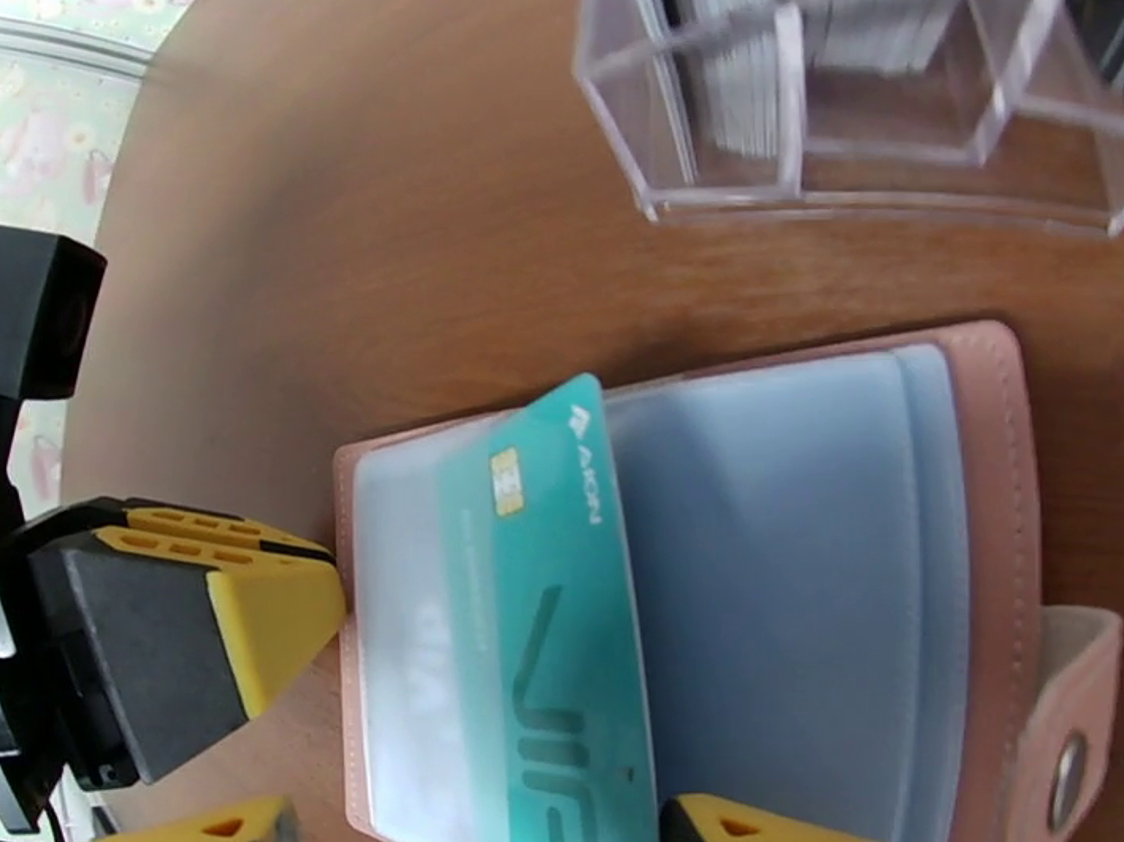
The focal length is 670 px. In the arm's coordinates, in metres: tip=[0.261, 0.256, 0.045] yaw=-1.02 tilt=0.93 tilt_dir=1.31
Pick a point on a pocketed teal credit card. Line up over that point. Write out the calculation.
Pocketed teal credit card: pixel (555, 719)
Where the gripper would land: (590, 782)
Gap right in the image ≈ -0.009 m
Gap up in the image ≈ 0.010 m
Image right, in the arm's axes = (cos(yaw), sin(yaw)) = (cos(-1.02), sin(-1.02)) = (0.523, -0.852)
Image up, in the arm's axes = (-sin(yaw), cos(yaw)) = (0.852, 0.523)
Move = gap right × image right + gap up × image up = -0.009 × (0.523, -0.852) + 0.010 × (0.852, 0.523) = (0.004, 0.013) m
Goal = tip + move = (0.261, 0.256) + (0.004, 0.013) = (0.265, 0.269) m
Length of the move = √(0.004² + 0.013²) = 0.014 m
Already lined up (within 0.02 m)? 0.014 < 0.02, so yes
